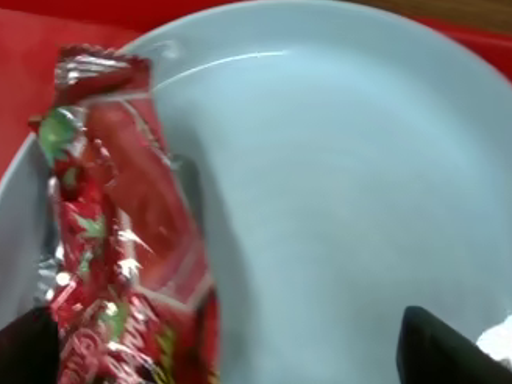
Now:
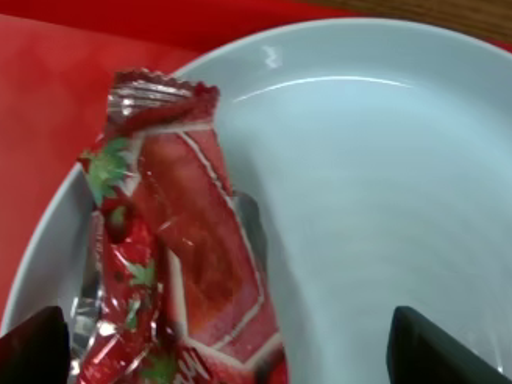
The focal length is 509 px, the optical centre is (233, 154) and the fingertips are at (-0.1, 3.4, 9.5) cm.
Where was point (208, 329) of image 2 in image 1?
[154, 276]
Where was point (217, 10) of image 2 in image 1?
out of view
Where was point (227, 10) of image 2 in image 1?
out of view
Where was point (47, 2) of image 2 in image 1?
out of view
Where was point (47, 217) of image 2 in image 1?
[6, 181]
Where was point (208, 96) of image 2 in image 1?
[143, 66]
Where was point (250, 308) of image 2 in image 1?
[187, 254]
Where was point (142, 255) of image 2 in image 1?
[93, 211]
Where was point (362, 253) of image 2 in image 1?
[296, 208]
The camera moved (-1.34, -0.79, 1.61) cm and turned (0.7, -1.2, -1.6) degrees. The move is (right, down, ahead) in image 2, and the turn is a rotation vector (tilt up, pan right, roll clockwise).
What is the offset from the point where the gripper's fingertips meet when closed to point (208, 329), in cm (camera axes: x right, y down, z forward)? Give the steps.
Same point in image 1: (154, 276)
Lens distortion: small
With the camera's turn undone = (154, 276) rotated by (-0.7, 1.2, 1.6) degrees = (161, 280)
Parallax in y = 280 − 329 = -49 px
Pixels from centre = 280 − 154 = 126 px
Depth = (focal length × move down − pixels from centre × move ahead) ÷ parallax = (509 × (-0.79) − 126 × 1.61) ÷ (-49) = (-402.11 − 202.86) ÷ (-49) = -604.97 ÷ (-49) = 12.3 cm
Right of the camera = (x − centre x) × depth ÷ focal length = (208 − 233) × 12.3 ÷ 509 = -0.6 cm
Down from the camera = (y − centre y) × depth ÷ focal length = (329 − 154) × 12.3 ÷ 509 = 4.2 cm
From the fingertips = (right, down, depth) − fingertips = (-0.6, 4.2, 12.3) − (-0.1, 3.4, 9.5) = (-0.5, 0.8, 2.8) cm
Is that point where the fingertips would close? no
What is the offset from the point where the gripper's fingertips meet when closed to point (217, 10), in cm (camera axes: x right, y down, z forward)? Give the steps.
Same point in image 1: out of view, so can't triangulate
Depth by eye ≈ 14.0 cm
Right of the camera = (x − centre x) × depth ÷ focal length = (217 − 233) × 14.0 ÷ 509 = -0.4 cm
Down from the camera = (y − centre y) × depth ÷ focal length = (10 − 154) × 14.0 ÷ 509 = -4.0 cm
From the fingertips = (right, down, depth) − fingertips = (-0.4, -4.0, 14.0) − (-0.1, 3.4, 9.5) = (-0.3, -7.4, 4.5) cm
Is that point where the fingertips would close? no
